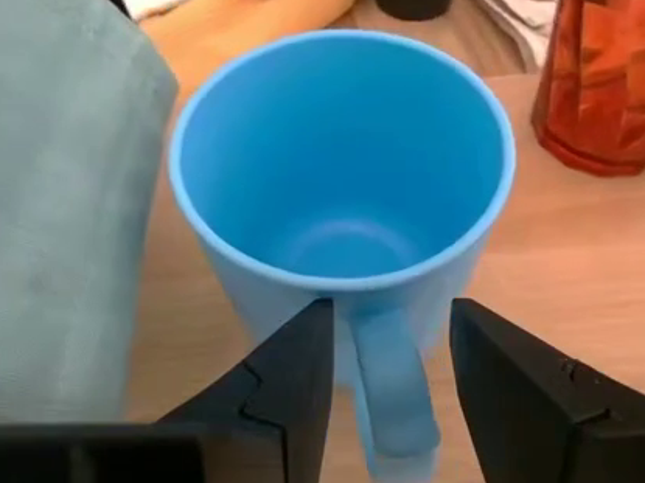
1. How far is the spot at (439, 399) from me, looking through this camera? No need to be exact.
~18 centimetres
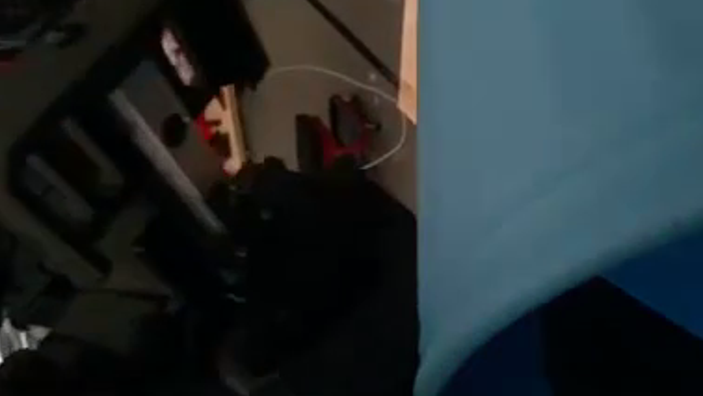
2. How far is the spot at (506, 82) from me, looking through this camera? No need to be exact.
~8 centimetres
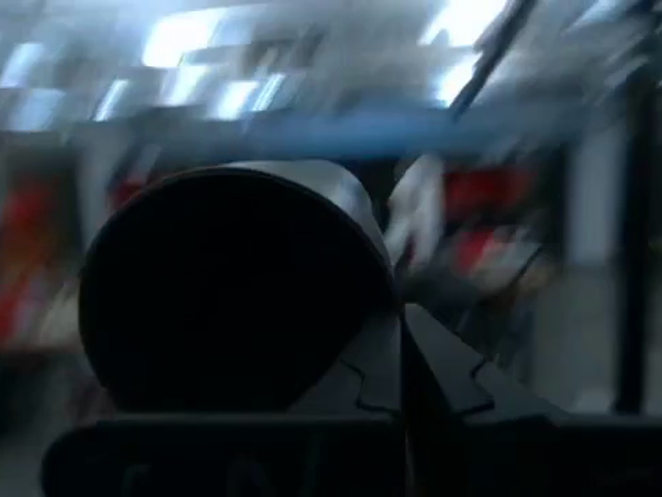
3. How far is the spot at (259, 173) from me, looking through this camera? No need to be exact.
~10 centimetres
